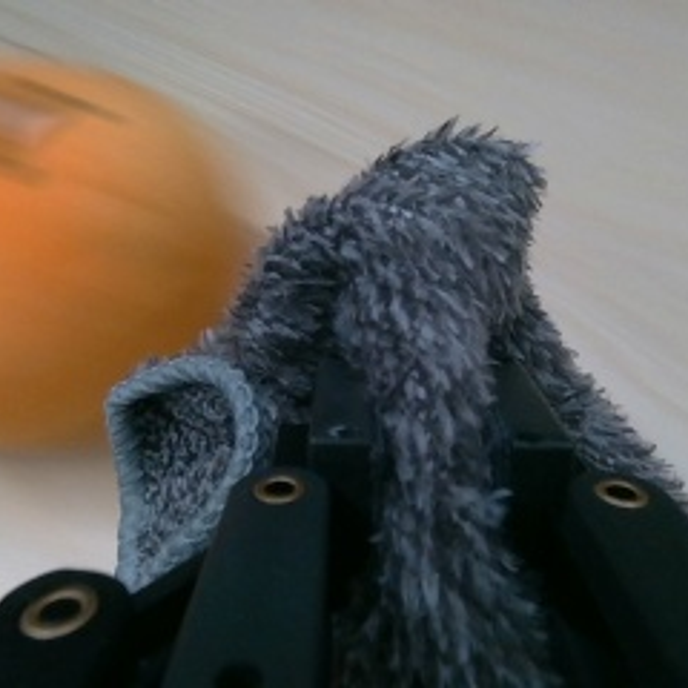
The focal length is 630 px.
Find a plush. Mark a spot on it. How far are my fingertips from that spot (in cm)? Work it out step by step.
Where the fingertips would meet: pixel (401, 380), depth: about 11.2 cm
Plush: pixel (30, 236), depth: about 16.1 cm
Forward = object depth - fingertip depth = 16.1 - 11.2 = 4.9 cm
Right of the fingertips: about -9.2 cm
Down from the fingertips: about -3.4 cm
Distance = sqrt(forward^2 + right^2 + down^2) = sqrt(4.9^2 + (-9.2)^2 + (-3.4)^2) = 11.0 cm
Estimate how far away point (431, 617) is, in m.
0.07
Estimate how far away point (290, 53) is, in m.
0.39
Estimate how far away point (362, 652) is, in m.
0.07
